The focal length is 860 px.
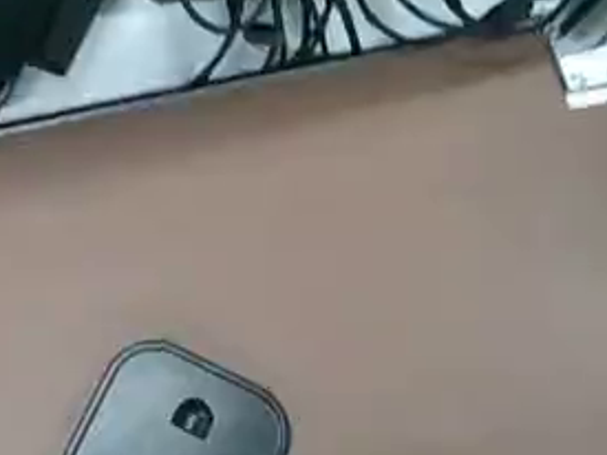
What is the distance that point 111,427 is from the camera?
0.51 metres

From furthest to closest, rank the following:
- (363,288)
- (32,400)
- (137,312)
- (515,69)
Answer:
(515,69) > (363,288) > (137,312) > (32,400)

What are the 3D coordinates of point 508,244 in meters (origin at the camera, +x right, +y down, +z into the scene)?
(0.141, 0.013, 0.629)

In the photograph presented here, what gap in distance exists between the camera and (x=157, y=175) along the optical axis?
0.59 metres

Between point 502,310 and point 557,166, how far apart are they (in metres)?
0.12

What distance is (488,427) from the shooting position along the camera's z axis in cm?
58.4

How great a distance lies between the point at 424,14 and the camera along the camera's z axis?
0.66m

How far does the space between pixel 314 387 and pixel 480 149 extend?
217mm

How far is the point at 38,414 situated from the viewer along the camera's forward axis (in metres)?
0.52

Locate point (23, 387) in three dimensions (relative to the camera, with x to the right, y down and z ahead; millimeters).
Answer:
(-179, 103, 524)

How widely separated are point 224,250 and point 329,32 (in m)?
0.19

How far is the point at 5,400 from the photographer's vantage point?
519 mm

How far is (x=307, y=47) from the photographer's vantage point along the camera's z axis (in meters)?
0.64

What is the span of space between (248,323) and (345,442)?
100 millimetres

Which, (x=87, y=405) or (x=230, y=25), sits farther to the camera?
(x=230, y=25)

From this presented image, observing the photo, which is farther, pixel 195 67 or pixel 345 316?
pixel 195 67

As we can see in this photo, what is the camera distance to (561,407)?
1.966 feet

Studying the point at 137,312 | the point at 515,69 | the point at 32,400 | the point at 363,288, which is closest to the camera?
the point at 32,400

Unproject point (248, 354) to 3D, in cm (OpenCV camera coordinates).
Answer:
(-3.7, 8.4, 56.3)

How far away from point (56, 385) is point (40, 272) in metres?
0.08

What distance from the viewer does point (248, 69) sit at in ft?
2.10

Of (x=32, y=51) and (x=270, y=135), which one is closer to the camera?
(x=32, y=51)

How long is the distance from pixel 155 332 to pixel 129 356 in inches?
1.24
